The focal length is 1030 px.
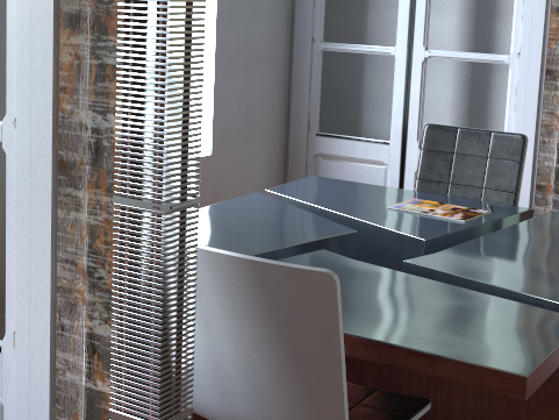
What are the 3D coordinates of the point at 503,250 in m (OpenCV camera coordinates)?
(0.71, 0.13, 3.32)

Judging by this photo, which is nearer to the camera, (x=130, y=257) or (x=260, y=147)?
(x=130, y=257)

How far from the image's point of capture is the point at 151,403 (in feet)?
6.02

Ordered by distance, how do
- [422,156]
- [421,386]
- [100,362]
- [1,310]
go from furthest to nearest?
[422,156] → [421,386] → [1,310] → [100,362]

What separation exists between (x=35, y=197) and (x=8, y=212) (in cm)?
9

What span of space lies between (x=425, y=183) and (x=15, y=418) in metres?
2.51

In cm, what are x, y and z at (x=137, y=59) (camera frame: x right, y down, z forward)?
(-24, -26, 173)

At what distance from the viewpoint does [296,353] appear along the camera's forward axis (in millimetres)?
2152

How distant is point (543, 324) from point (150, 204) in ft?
4.15

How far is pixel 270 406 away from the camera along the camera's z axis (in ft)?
7.38

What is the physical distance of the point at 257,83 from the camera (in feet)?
16.2

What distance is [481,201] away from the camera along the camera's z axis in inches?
159

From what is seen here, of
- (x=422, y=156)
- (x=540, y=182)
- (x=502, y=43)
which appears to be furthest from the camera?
(x=502, y=43)

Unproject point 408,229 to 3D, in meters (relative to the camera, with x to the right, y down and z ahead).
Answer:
(0.43, 0.06, 3.53)

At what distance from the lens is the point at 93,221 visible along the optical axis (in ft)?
6.10

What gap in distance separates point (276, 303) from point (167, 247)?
420mm

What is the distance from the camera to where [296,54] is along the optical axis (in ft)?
16.8

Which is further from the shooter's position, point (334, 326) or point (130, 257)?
point (334, 326)

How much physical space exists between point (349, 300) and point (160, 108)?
115 cm

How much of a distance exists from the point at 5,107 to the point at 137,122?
38 cm

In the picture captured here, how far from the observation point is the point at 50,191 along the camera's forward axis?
1917 mm

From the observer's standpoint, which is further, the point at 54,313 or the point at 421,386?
the point at 421,386

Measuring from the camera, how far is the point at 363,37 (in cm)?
533
